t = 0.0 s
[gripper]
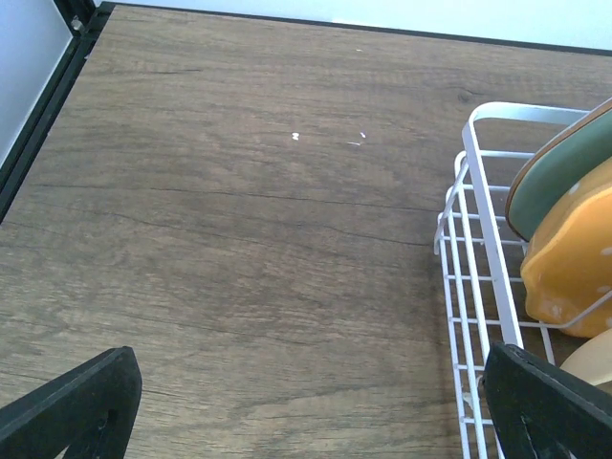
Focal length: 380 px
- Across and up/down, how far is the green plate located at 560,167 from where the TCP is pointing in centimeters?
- Right by 13.2 cm, then up by 2.0 cm.
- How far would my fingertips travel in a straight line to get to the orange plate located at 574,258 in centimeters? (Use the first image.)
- 18.7 cm.
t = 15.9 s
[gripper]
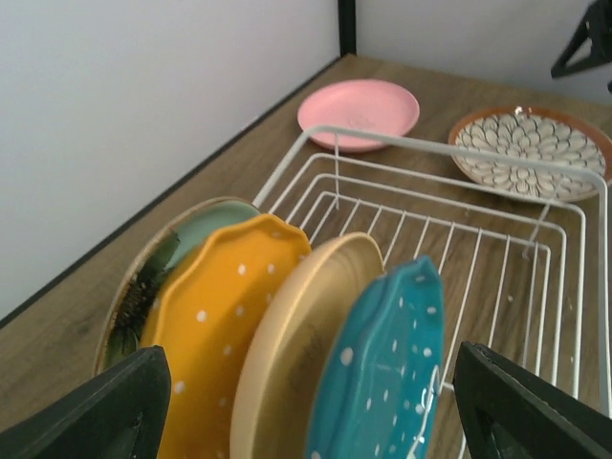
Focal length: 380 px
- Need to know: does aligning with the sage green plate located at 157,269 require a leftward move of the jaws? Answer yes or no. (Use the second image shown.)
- Yes.
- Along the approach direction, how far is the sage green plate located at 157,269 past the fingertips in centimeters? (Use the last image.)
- 12.8 cm.
